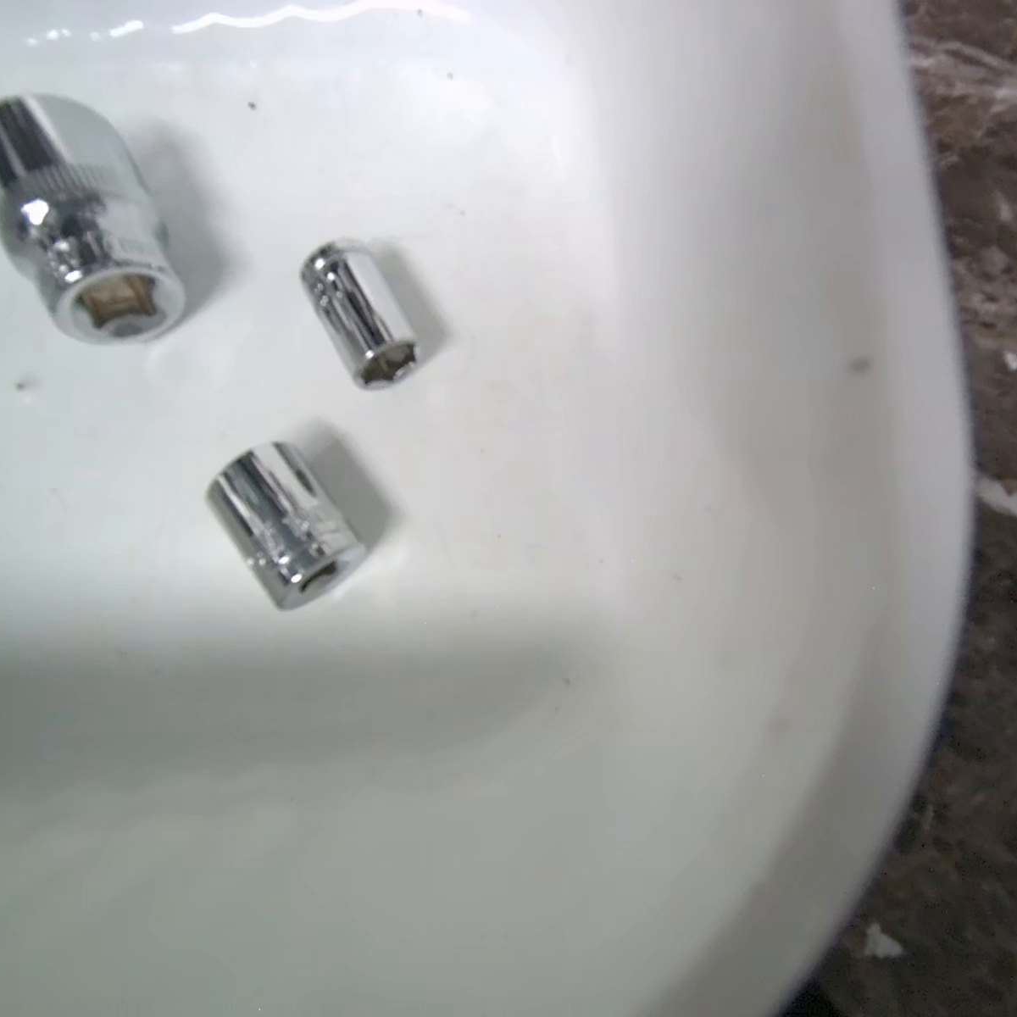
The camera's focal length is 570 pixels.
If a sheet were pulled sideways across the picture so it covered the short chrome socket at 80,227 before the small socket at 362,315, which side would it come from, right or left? Left
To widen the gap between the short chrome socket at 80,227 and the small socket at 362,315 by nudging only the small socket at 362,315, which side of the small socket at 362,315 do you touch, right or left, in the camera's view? Left
